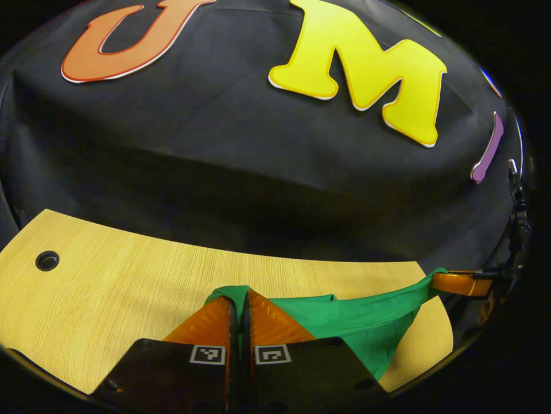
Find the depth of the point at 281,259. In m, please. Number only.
0.372
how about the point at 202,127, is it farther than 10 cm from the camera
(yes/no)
Yes
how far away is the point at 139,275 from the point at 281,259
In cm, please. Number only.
27.9
